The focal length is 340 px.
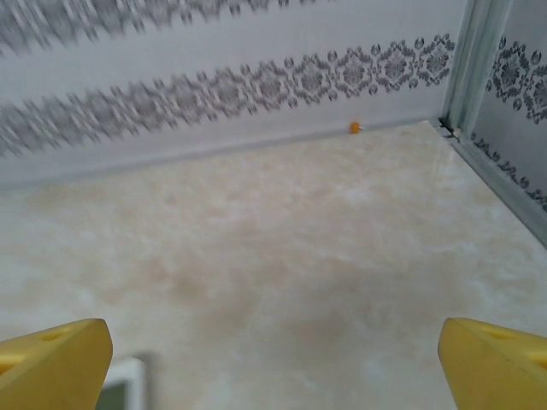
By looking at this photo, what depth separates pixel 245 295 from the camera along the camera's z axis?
1.029 feet

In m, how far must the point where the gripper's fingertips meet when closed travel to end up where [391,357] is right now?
0.203

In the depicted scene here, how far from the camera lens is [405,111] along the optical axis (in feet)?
1.718

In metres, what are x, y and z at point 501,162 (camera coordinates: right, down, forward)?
(0.306, -0.062, 0.448)

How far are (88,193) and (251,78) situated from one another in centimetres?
27.8

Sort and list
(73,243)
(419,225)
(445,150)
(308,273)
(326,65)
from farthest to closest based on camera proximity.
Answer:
1. (326,65)
2. (445,150)
3. (73,243)
4. (419,225)
5. (308,273)

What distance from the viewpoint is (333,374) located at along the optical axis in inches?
9.96

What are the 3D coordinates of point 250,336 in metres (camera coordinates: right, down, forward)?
(-0.019, 0.108, 0.284)

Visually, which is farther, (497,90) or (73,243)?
(497,90)

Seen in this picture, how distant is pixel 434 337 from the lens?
0.263 metres

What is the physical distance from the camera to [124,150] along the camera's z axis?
20.31 inches

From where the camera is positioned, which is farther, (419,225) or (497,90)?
(497,90)

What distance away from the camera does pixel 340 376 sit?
252 millimetres

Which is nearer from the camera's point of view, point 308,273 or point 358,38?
point 308,273

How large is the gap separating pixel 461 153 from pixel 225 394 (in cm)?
40.8

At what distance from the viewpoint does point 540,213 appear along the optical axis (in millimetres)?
356

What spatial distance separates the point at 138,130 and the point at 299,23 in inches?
10.71

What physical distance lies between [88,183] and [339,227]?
1.194ft

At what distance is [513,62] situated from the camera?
1.342 feet

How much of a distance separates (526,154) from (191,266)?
0.418m

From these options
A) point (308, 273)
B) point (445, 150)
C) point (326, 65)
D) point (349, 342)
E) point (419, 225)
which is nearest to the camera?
point (349, 342)

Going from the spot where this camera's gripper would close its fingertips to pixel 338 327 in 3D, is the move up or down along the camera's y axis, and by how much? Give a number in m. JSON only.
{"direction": "down", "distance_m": 0.064}

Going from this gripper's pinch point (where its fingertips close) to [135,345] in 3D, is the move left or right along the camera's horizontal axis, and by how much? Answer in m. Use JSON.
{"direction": "left", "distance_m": 0.121}

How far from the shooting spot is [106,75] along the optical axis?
442 mm

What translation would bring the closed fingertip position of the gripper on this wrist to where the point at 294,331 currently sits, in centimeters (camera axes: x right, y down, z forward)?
(1.7, 6.8, 18.9)

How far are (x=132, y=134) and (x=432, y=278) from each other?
442mm

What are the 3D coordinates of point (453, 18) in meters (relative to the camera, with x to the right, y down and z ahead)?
(0.238, -0.252, 0.439)
